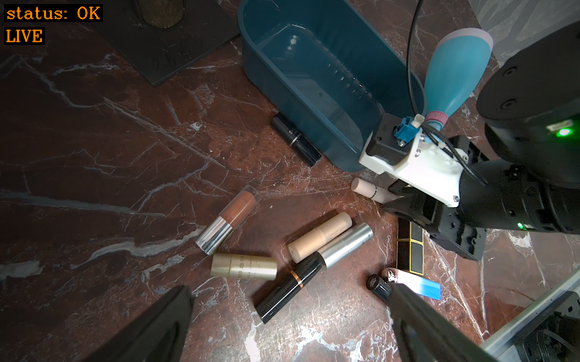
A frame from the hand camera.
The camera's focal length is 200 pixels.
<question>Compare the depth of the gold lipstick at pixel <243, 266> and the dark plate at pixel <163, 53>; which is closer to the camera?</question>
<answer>The gold lipstick.</answer>
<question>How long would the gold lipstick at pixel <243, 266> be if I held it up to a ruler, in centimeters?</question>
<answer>~6.3 cm.</answer>
